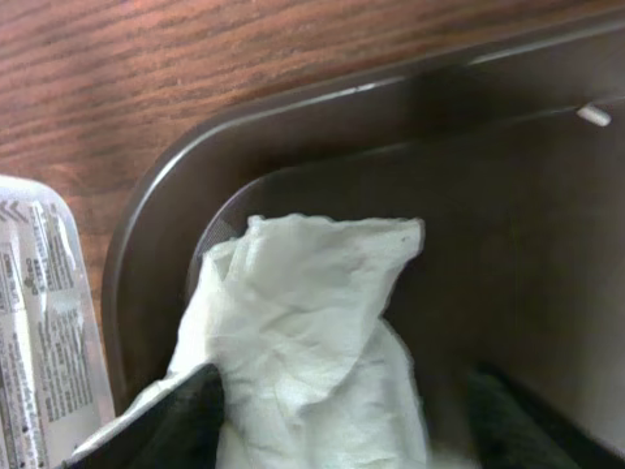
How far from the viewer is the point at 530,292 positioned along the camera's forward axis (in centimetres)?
9.1

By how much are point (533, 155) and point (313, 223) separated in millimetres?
52

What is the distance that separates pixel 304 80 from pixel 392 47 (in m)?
0.023

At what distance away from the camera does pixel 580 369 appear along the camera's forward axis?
88 mm

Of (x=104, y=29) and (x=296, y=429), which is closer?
(x=296, y=429)

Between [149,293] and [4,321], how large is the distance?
0.102ft

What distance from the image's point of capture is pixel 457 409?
96mm

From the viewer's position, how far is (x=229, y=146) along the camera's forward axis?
10.9 cm

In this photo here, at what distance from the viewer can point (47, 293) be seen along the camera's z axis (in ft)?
0.357

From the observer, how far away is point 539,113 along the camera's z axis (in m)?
0.090

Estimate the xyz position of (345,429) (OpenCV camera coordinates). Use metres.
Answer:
(0.007, 0.040, 0.087)

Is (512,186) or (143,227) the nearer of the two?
(512,186)

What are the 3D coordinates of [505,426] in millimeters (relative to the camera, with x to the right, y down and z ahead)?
(33, 33, 70)

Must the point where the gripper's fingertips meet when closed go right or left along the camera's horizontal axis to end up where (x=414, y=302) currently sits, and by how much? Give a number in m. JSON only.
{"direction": "right", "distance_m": 0.018}

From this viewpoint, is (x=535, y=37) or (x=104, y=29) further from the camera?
(x=104, y=29)

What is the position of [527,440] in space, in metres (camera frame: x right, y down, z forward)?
(0.033, 0.032, 0.062)

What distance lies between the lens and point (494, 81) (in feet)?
0.291

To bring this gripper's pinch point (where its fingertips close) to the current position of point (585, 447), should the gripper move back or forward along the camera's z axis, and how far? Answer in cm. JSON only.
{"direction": "back", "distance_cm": 3.9}

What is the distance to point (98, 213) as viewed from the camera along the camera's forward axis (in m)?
0.126

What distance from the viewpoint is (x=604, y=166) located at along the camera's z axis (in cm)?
8.6

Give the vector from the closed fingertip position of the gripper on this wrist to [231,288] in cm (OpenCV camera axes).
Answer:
(-2.4, -2.2, 0.0)

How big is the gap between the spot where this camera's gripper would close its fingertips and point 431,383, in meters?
0.022

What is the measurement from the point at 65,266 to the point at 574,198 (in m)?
0.126
